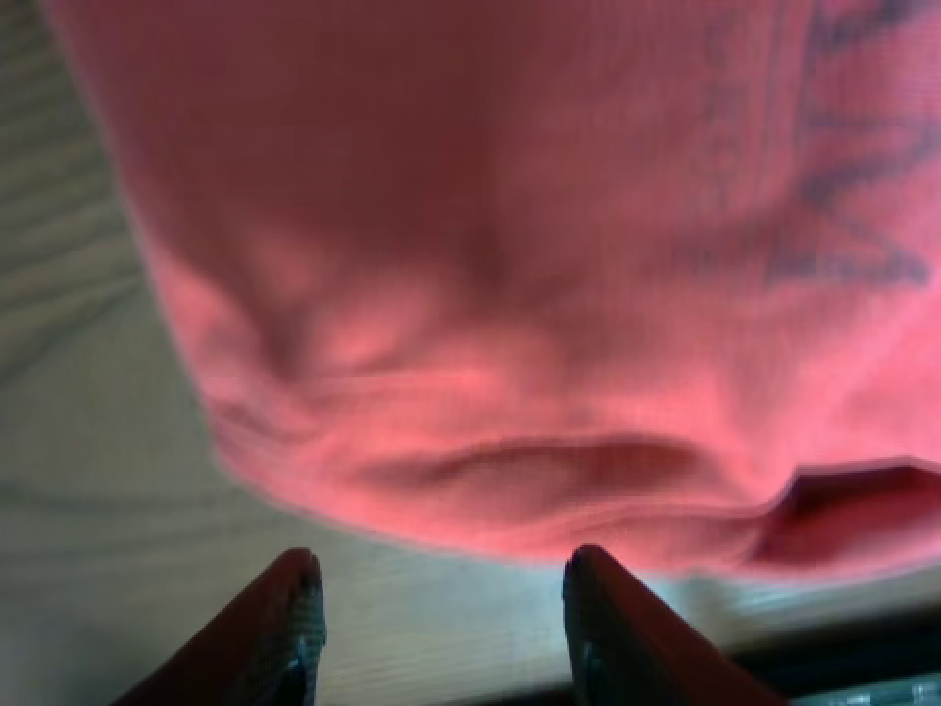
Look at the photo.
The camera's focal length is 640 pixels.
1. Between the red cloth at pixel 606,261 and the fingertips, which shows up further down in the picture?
The fingertips
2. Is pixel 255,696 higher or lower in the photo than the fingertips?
Lower
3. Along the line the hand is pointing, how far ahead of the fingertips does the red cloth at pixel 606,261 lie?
69mm
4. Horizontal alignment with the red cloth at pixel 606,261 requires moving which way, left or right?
Right
